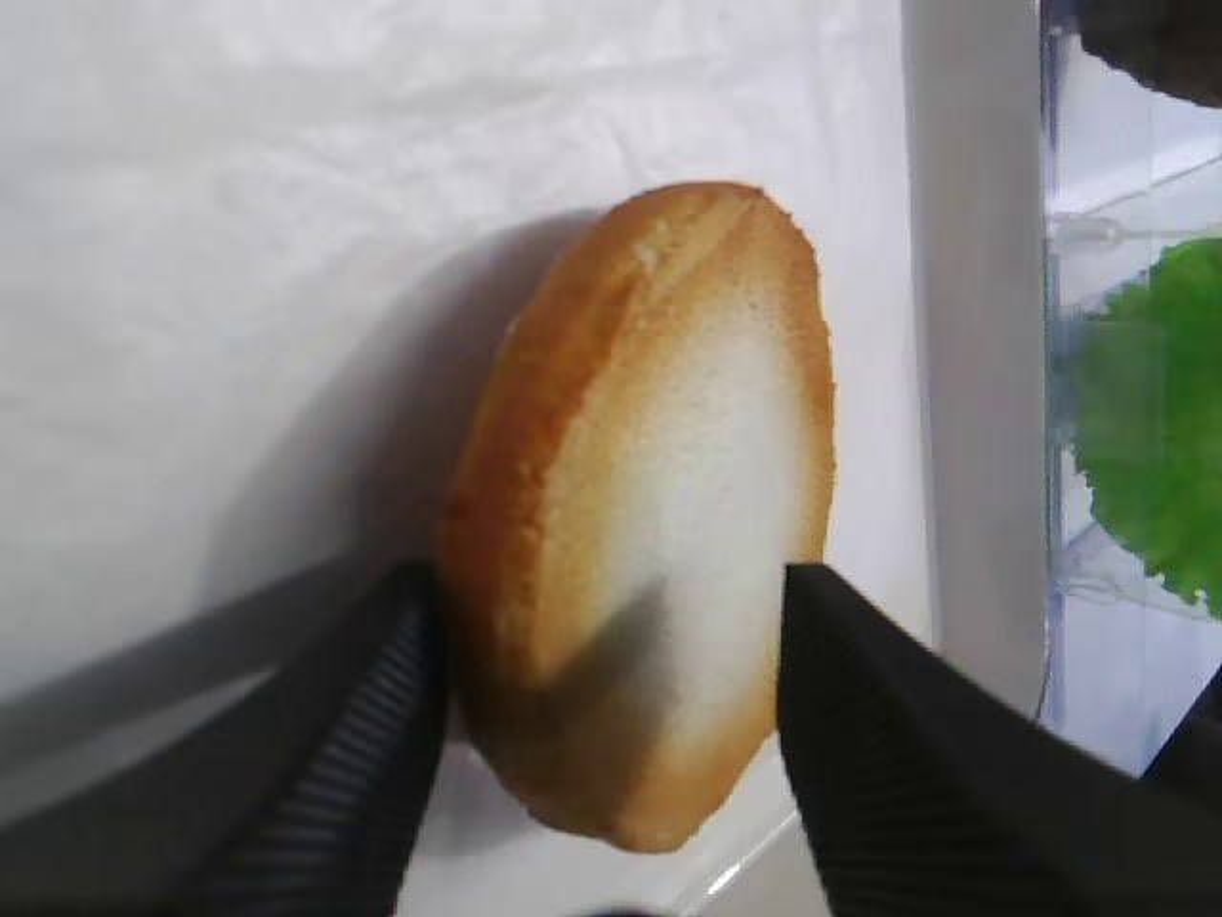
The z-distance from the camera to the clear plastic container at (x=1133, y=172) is 27.2cm.
